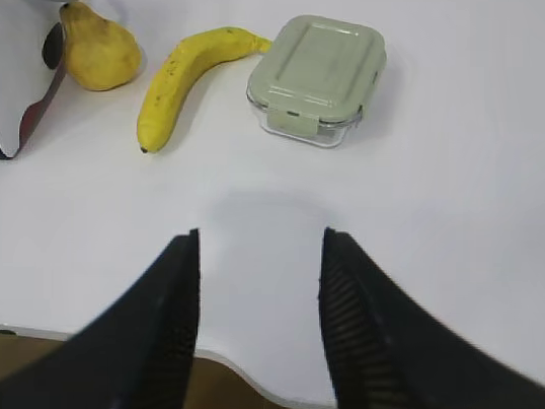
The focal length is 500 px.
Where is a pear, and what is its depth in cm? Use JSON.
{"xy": [102, 56], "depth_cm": 47.5}
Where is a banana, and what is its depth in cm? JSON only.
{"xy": [199, 53], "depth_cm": 50.0}
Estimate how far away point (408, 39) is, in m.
0.57
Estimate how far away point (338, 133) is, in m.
0.43
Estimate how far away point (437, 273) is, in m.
0.38
